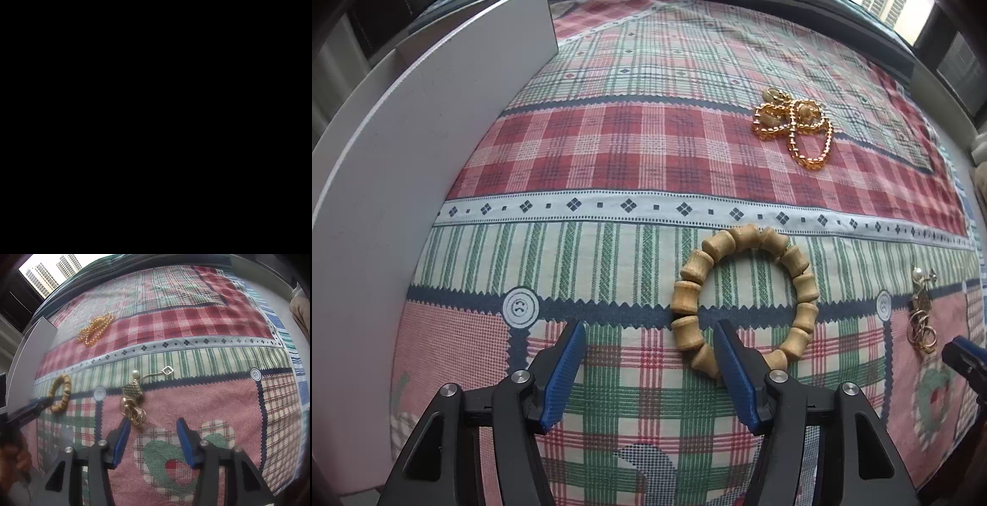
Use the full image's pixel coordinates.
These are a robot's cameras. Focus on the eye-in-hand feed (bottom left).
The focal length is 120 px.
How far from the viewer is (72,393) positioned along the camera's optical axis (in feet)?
0.610

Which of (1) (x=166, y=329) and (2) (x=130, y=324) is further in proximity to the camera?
(2) (x=130, y=324)

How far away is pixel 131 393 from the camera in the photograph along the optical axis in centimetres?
15.1

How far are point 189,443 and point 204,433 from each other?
6.7 cm

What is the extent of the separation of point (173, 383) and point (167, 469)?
109 mm

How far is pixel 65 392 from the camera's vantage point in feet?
0.600

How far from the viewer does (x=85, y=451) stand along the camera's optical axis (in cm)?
6.1

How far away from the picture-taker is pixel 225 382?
13.7cm

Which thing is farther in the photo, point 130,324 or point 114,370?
point 130,324

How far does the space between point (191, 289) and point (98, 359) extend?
270 millimetres

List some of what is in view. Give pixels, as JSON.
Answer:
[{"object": "window", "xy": [44, 277]}]

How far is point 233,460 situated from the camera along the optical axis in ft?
0.166

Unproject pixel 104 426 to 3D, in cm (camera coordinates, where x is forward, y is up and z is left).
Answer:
(15.3, -5.5, 6.9)

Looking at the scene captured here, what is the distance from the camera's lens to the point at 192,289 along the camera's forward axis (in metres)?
0.208

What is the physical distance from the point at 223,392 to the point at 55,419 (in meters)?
0.302

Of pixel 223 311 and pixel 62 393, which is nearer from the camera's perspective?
pixel 223 311

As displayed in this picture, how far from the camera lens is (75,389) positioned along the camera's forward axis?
18.6 centimetres

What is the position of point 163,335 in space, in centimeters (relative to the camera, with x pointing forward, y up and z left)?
(17.7, 8.3, -1.7)
